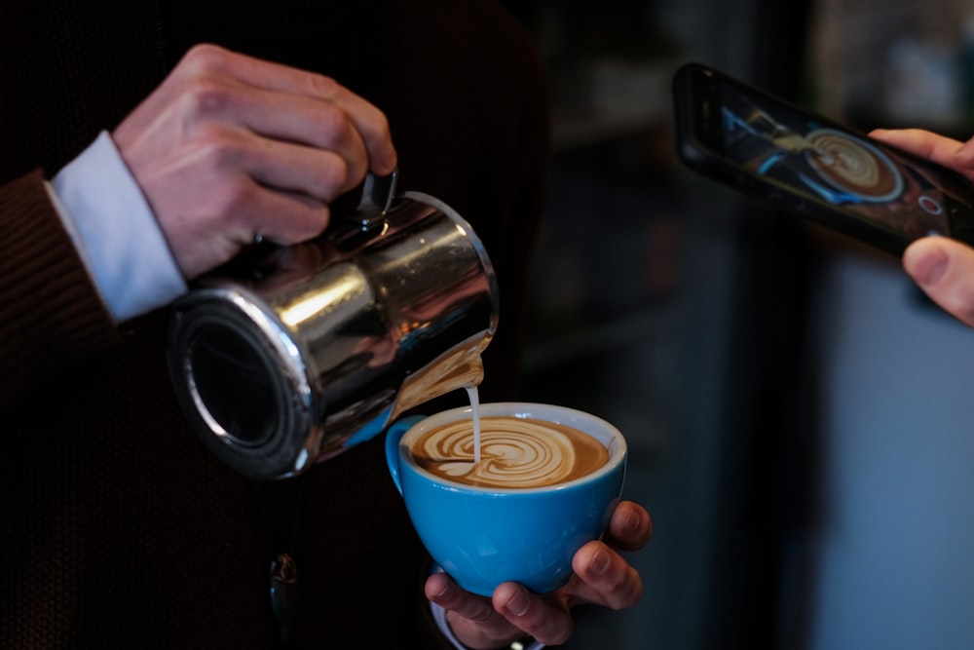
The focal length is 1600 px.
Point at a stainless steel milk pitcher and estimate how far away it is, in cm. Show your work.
Location: (332, 333)
Endpoints: (186, 415), (484, 251)
Size in the image = √((484 − 186)² + (415 − 251)²) = 340 px
Actual size ≈ 12.5 cm
Distance = focal length × actual size / size in the image = 1600 × 12.5 / 340 = 58.8 cm
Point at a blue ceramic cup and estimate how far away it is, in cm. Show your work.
Location: (506, 514)
Endpoints: (407, 506), (614, 506)
Size in the image = 614 − 407 = 207 px
Actual size ≈ 8.4 cm
Distance = focal length × actual size / size in the image = 1600 × 8.4 / 207 = 64.9 cm
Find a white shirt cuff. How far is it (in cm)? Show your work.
Location: (115, 231)
Endpoints: (80, 155), (152, 309)
Size in the image = √((152 − 80)² + (309 − 155)²) = 170 px
Actual size ≈ 6.2 cm
Distance = focal length × actual size / size in the image = 1600 × 6.2 / 170 = 58.4 cm
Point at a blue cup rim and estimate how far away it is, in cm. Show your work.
Location: (521, 411)
Endpoints: (398, 444), (624, 440)
Size in the image = √((624 − 398)² + (444 − 440)²) = 226 px
Actual size ≈ 10.1 cm
Distance = focal length × actual size / size in the image = 1600 × 10.1 / 226 = 71.5 cm
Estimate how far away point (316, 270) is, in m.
0.580
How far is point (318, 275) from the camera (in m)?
0.579
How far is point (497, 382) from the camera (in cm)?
88.7
